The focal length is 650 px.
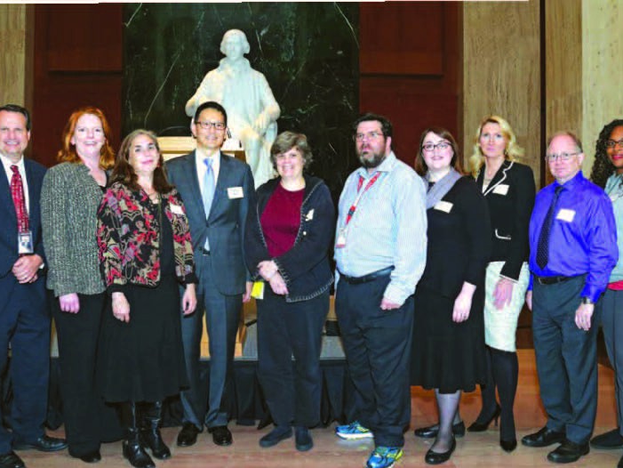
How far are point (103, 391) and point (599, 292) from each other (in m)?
2.21

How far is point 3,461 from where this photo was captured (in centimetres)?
288

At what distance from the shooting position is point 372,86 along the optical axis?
30.2 feet

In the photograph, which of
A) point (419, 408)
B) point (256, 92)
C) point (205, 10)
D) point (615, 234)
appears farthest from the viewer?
point (205, 10)

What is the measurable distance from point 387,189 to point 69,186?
1.39m

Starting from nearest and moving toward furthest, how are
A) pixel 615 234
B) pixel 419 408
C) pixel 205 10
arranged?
pixel 615 234
pixel 419 408
pixel 205 10

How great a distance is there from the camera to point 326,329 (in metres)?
4.01

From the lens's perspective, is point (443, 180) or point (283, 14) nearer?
point (443, 180)

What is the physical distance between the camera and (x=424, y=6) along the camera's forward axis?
906cm

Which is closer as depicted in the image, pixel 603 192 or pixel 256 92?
pixel 603 192

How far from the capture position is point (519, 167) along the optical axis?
10.5 feet

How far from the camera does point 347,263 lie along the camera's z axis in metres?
2.95

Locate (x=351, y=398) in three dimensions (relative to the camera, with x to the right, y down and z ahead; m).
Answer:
(0.22, 0.88, 3.51)

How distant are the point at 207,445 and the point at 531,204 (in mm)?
1993

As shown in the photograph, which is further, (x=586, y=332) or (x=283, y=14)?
(x=283, y=14)

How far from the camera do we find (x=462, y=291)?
2.85 meters

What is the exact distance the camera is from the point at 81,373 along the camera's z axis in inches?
114

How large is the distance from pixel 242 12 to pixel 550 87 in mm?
3389

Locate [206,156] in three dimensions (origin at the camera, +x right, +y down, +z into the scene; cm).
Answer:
(-53, -39, 330)

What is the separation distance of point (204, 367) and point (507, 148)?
1959 millimetres

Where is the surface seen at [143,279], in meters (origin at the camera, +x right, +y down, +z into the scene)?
(-0.71, 0.19, 2.76)

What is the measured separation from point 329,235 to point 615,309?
1364 mm

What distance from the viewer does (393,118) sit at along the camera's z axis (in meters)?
9.18
